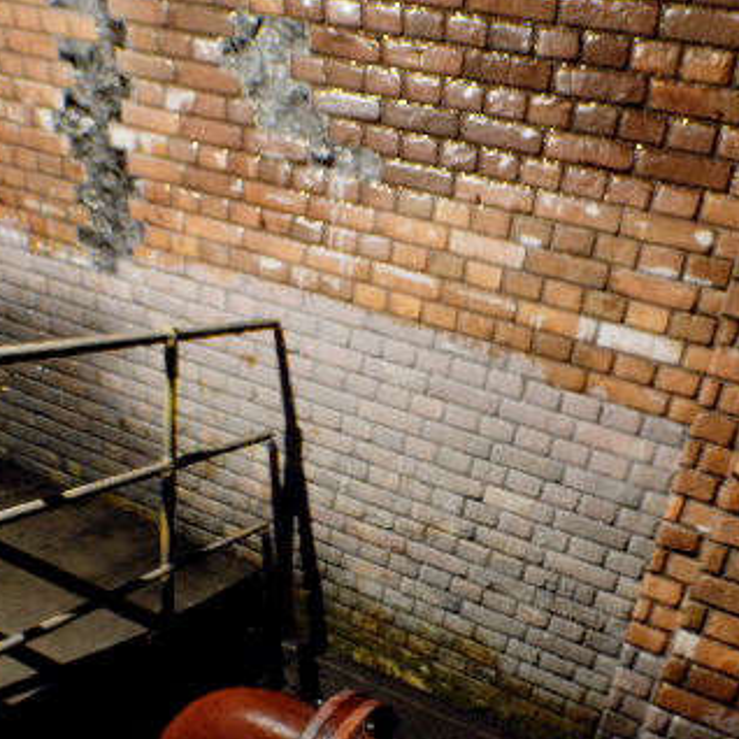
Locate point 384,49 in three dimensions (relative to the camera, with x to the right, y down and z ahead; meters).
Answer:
(0.09, -1.04, 2.82)

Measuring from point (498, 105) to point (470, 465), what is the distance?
1290mm

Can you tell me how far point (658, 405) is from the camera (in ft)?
8.27

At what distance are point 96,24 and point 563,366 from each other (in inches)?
91.2

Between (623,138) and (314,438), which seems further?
(314,438)

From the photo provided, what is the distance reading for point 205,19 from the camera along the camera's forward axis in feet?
10.5

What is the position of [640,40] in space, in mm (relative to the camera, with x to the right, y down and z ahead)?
(815, -945, 2311)

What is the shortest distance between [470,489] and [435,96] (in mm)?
1423

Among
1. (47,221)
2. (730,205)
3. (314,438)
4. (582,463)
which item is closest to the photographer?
(730,205)

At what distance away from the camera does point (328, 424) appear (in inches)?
131

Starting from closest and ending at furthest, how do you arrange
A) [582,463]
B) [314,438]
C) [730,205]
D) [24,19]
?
[730,205], [582,463], [314,438], [24,19]

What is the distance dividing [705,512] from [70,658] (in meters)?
2.39

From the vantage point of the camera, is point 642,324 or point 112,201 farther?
point 112,201

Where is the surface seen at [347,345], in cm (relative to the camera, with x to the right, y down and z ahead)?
(-7, -7, 321)

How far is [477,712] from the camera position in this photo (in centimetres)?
314

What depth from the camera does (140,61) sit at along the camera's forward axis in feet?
11.3

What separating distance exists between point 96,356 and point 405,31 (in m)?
2.21

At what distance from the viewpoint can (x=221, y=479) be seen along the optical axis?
3.73m

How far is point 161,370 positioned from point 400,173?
1586 mm

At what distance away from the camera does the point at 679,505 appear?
2.15 m

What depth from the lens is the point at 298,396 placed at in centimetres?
340

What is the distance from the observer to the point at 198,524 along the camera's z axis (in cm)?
387

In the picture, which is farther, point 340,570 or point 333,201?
point 340,570
